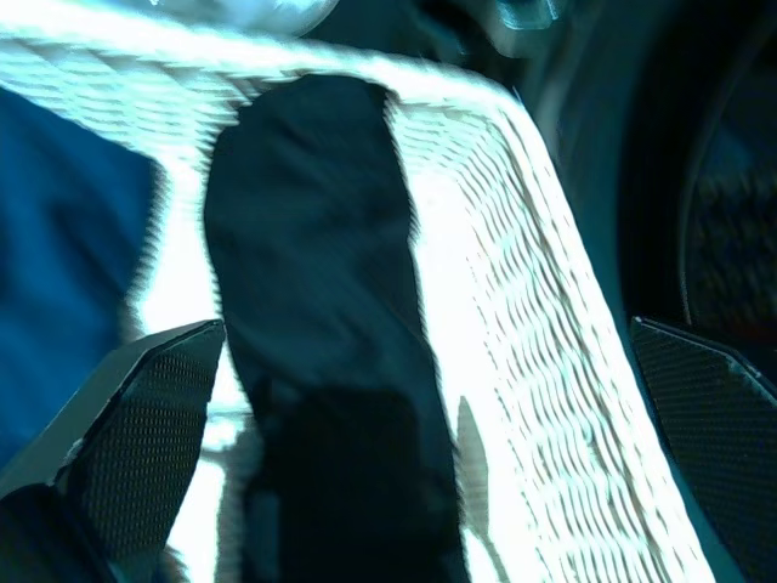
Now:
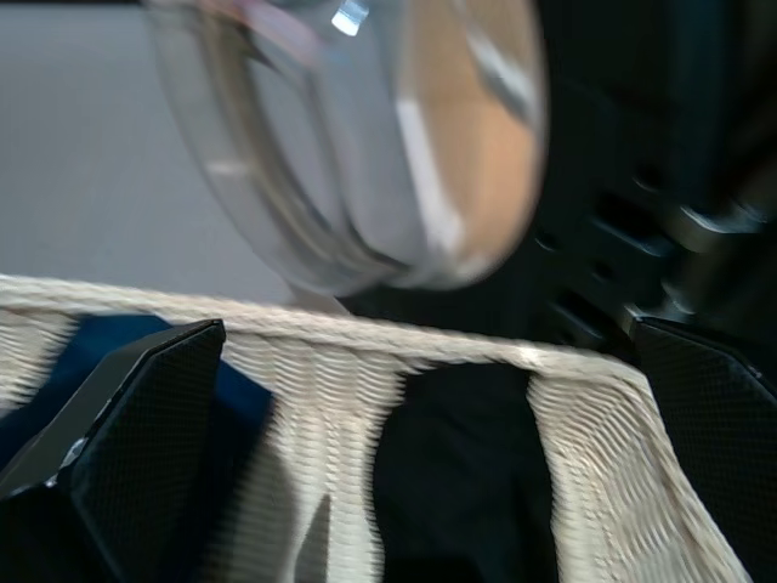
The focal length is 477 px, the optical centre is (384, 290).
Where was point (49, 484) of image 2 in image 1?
on the gripper
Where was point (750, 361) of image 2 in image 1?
on the gripper
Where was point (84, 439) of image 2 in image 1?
on the gripper
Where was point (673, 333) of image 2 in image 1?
on the gripper
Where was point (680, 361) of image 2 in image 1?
on the gripper
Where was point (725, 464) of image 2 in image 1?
on the gripper
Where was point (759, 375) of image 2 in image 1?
on the gripper
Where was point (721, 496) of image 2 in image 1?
on the gripper
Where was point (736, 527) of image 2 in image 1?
on the gripper
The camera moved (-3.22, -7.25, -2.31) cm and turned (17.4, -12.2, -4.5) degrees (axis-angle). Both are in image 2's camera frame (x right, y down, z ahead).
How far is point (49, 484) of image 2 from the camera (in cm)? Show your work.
Match in image 1: it moves with the camera, so can't triangulate
Depth ≈ 5.7 cm
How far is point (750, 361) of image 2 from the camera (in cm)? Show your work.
Match in image 1: it moves with the camera, so can't triangulate
Depth ≈ 7.3 cm
